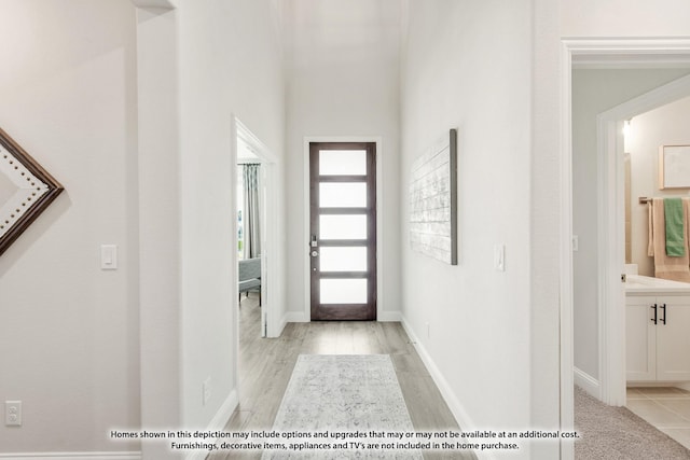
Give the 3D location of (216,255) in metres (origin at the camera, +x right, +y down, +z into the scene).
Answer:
(-0.80, 0.16, 2.47)

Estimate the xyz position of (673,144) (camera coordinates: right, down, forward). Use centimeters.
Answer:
(282, -73, 344)

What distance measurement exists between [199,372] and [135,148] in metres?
1.23

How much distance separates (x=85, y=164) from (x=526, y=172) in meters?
2.11

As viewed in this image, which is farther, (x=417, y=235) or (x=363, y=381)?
(x=417, y=235)

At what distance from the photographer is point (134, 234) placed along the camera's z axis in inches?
80.4

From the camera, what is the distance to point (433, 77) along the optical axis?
10.9 feet

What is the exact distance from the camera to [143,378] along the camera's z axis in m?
1.90

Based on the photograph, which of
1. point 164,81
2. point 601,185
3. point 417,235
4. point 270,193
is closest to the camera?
point 164,81

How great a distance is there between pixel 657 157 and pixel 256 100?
3550mm

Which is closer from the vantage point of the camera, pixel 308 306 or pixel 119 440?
pixel 119 440

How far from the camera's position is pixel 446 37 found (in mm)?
2912

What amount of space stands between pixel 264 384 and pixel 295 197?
2643 millimetres

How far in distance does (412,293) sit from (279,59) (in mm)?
3235

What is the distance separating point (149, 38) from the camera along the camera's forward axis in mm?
1867

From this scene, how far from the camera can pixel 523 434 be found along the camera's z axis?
1.66 m

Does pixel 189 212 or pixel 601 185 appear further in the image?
pixel 601 185

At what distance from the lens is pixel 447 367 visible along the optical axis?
2877mm

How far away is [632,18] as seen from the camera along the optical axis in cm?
169

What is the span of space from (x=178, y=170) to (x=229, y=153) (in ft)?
2.99

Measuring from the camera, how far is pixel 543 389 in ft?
5.28

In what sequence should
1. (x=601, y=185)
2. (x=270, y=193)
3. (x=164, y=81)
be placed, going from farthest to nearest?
(x=270, y=193)
(x=601, y=185)
(x=164, y=81)

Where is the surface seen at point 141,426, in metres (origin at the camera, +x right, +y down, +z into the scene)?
(-0.97, 0.94, 1.92)
